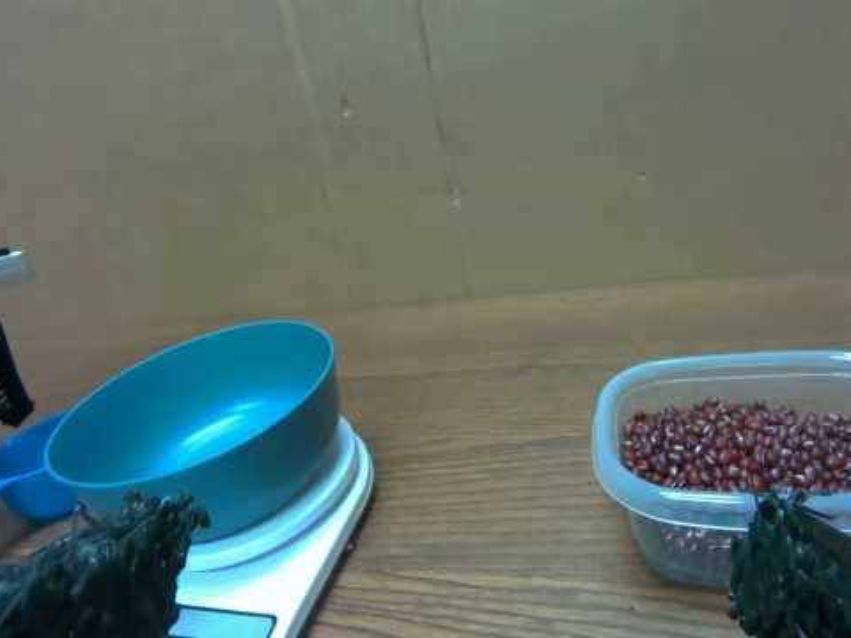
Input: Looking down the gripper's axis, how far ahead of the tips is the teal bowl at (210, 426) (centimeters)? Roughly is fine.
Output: 27 cm
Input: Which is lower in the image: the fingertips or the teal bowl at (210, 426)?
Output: the fingertips
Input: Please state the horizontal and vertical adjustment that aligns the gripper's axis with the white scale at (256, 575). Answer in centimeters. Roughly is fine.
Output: 12 cm left and 18 cm down
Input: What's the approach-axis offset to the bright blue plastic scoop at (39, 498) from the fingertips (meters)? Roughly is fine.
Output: 0.24 m
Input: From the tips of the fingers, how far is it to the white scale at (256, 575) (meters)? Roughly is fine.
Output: 0.26 m
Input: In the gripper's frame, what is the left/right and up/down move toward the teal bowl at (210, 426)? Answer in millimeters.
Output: 188 mm left and 171 mm down
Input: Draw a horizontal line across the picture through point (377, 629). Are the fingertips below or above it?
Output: above
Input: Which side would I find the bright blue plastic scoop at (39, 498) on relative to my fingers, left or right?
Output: left
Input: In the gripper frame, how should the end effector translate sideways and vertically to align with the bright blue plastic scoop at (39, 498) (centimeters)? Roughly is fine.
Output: 31 cm left and 22 cm down
